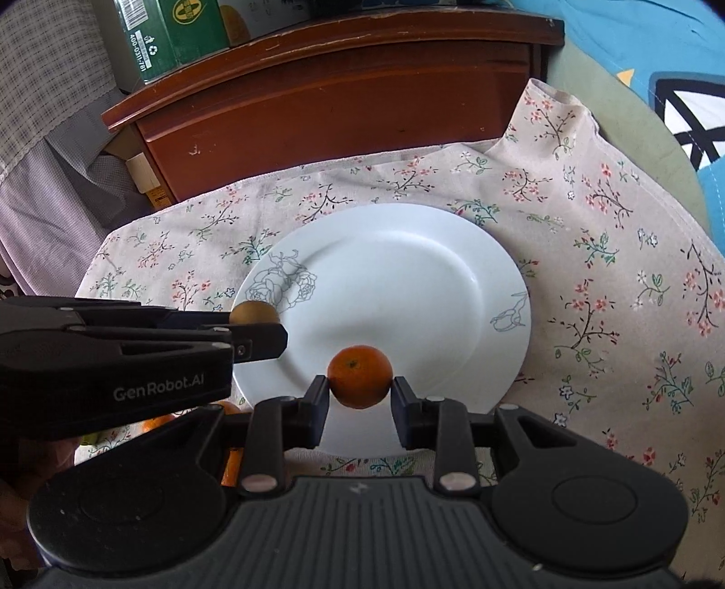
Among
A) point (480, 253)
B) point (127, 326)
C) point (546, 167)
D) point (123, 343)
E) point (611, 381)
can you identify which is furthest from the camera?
point (546, 167)

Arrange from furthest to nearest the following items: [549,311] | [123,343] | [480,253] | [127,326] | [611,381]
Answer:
[480,253], [549,311], [611,381], [127,326], [123,343]

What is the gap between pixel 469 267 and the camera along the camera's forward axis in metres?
0.232

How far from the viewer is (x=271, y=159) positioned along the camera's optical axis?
0.344 meters

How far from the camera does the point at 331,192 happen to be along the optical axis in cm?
31.3

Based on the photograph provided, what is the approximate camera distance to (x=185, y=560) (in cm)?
3.4

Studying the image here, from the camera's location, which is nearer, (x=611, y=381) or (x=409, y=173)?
(x=611, y=381)

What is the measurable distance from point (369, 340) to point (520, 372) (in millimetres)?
98

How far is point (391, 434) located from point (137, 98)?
385mm

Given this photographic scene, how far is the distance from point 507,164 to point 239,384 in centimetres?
32.4

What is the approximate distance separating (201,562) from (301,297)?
0.715ft

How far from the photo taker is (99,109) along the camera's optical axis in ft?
1.318

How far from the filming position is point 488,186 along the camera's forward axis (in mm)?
293

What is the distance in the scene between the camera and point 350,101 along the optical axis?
29.2 centimetres

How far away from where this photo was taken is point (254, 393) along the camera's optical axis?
0.194m

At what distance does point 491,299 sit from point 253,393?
16.3cm

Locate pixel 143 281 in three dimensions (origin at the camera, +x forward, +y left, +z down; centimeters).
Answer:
(30.9, 23.0, -2.5)

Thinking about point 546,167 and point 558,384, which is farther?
point 546,167

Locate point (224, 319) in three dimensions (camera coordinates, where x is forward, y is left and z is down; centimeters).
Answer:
(18.3, 7.7, 0.8)

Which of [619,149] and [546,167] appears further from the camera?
[546,167]

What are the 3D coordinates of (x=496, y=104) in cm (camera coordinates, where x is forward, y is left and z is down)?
(28.5, -14.4, -20.9)

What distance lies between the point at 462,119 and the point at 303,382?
0.300m

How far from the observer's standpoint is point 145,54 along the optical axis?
0.216 metres
